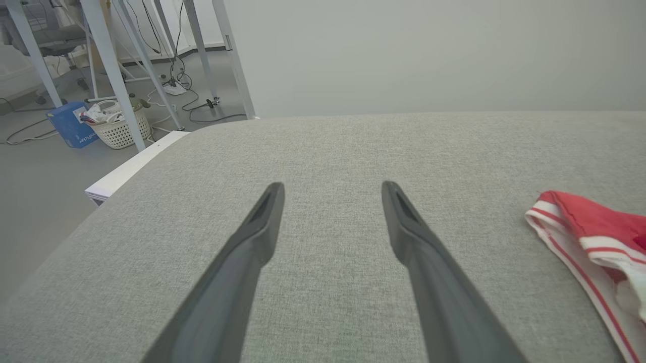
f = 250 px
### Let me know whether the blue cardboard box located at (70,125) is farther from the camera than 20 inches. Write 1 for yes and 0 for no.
1

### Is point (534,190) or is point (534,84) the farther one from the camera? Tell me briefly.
Point (534,84) sits farther back.

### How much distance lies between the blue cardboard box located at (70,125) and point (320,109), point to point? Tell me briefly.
Around 54.6 inches, point to point.

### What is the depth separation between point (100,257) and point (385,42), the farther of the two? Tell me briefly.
Just about 11.9 inches.

